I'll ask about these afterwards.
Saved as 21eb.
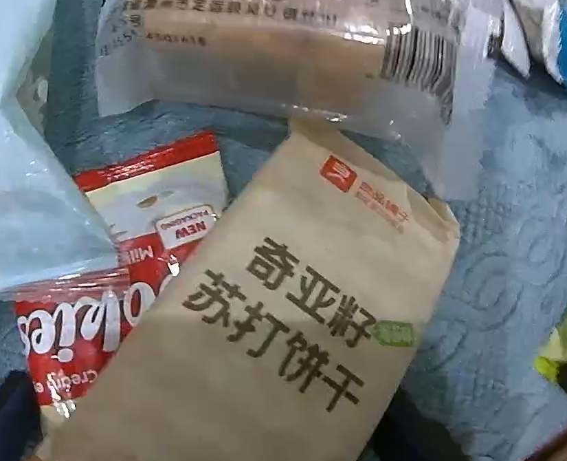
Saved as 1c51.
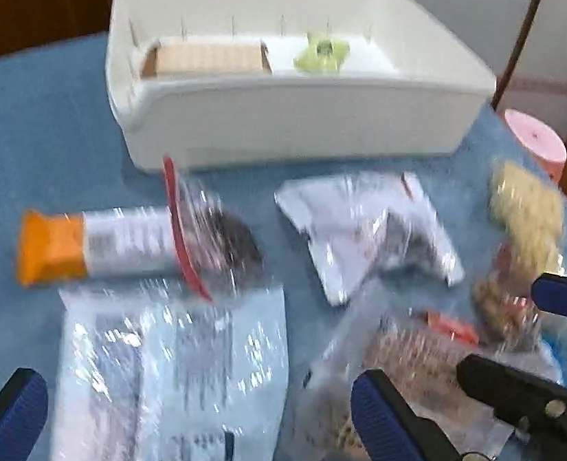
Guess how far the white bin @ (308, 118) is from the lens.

Depth: 299 mm.

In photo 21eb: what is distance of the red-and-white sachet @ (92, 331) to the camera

Roughly 90 mm.

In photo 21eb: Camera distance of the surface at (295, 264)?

Somewhere near 95 mm.

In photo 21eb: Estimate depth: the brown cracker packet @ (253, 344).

The camera is 85 mm from the brown cracker packet @ (253, 344).

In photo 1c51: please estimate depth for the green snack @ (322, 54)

It's about 429 mm away.

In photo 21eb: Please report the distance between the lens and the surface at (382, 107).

96 mm, roughly.

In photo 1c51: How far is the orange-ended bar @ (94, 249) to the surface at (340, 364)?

Somewhere around 158 mm.

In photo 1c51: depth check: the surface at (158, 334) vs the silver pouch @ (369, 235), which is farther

The more distant is the silver pouch @ (369, 235).

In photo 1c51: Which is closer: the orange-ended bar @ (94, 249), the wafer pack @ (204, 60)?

The orange-ended bar is closest.

